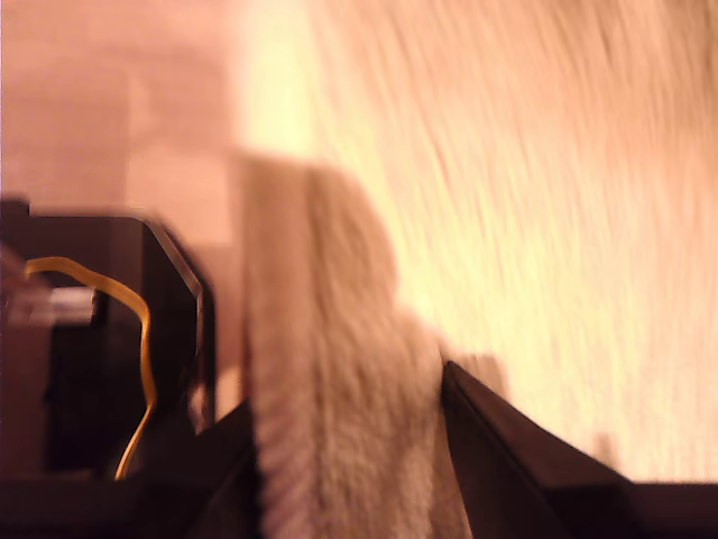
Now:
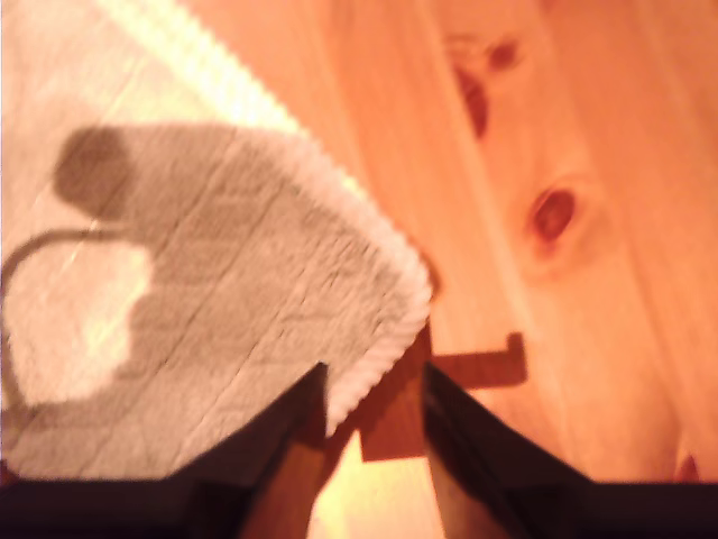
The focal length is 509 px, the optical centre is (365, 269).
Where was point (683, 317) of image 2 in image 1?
out of view
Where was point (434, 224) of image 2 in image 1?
out of view
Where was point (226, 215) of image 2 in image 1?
out of view
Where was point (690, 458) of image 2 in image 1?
out of view
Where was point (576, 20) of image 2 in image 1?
out of view
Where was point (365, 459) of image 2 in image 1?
out of view
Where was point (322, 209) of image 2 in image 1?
out of view
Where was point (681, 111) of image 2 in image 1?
out of view
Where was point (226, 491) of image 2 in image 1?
on the gripper
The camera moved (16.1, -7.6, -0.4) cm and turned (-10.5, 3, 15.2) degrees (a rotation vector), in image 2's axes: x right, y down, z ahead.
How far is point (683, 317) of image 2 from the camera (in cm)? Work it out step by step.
Match in image 1: out of view, so can't triangulate
Depth by eye ≈ 21.4 cm
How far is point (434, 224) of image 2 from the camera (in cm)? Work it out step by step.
Match in image 1: out of view, so can't triangulate
Depth by eye ≈ 19.8 cm
